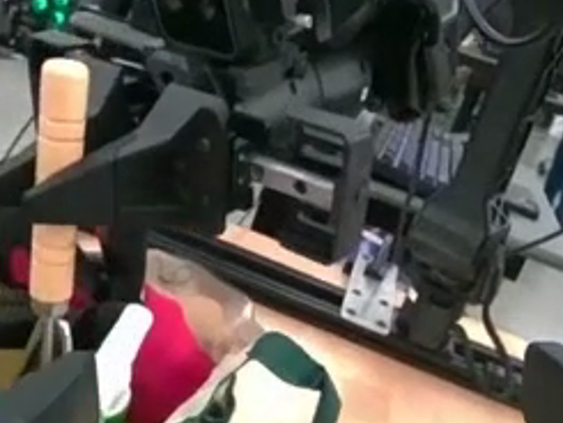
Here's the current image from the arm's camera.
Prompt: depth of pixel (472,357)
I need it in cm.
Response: 71.5 cm

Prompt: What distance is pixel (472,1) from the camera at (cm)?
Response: 43.8 cm

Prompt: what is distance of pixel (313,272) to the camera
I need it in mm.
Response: 812 mm

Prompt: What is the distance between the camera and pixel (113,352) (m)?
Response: 0.293 m

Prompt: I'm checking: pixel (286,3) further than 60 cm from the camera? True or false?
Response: false

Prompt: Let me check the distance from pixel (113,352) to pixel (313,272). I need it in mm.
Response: 529 mm

